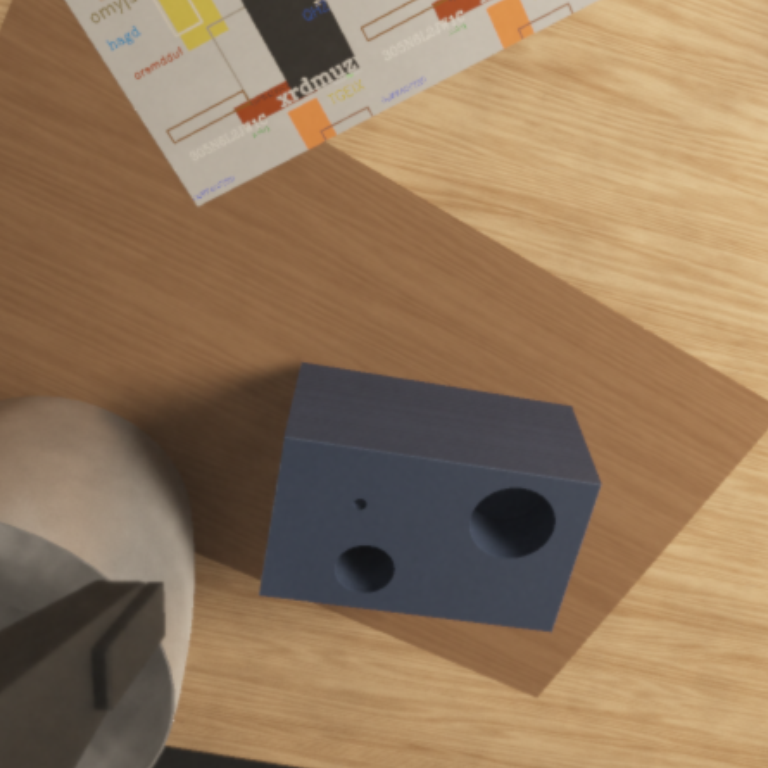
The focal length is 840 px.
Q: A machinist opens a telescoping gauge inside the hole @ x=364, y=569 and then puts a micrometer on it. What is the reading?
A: approx. 27 millimeters
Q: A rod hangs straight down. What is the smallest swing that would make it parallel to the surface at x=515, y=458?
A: approx. 0 degrees
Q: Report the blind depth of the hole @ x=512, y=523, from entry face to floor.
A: approx. 28 millimeters
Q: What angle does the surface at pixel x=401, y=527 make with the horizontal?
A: approx. 0 degrees
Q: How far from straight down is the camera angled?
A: approx. 28 degrees
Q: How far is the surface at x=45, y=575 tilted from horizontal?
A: approx. 0 degrees
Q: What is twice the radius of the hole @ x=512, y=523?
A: approx. 38 millimeters
